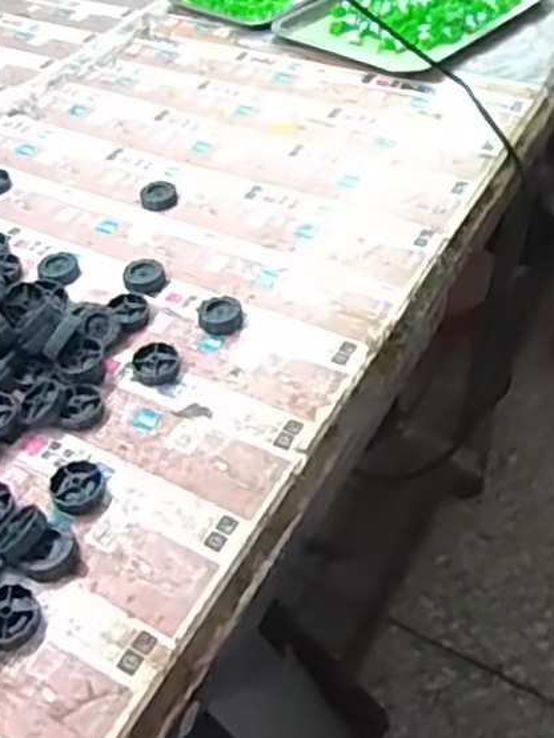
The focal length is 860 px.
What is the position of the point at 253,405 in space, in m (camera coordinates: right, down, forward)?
(-0.019, 0.026, 0.692)

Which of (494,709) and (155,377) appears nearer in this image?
(155,377)

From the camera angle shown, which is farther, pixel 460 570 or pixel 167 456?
pixel 460 570

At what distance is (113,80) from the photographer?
112.6 centimetres

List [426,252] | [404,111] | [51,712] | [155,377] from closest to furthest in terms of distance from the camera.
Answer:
[51,712] → [155,377] → [426,252] → [404,111]

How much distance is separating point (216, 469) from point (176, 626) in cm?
12.1

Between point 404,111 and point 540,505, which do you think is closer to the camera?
point 404,111

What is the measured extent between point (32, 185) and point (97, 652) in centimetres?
57.2

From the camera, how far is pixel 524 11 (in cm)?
116.7

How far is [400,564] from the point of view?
4.347ft

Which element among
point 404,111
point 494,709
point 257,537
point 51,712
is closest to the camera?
point 51,712

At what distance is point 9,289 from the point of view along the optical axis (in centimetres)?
74.5

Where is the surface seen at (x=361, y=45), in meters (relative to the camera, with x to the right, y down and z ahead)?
(0.116, -0.443, 1.136)

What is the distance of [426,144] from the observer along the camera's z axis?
0.97 metres

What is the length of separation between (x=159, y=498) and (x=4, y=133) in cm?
63.2

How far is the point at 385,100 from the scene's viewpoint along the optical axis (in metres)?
1.04

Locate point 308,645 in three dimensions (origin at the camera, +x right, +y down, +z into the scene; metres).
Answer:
(0.036, 0.340, 1.156)

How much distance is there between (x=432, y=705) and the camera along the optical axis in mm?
1287

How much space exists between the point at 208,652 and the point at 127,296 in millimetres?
335

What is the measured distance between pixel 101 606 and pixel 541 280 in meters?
1.35

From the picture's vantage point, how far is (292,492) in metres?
0.65

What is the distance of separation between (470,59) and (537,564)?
0.80 meters

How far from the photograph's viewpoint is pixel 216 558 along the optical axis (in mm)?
598
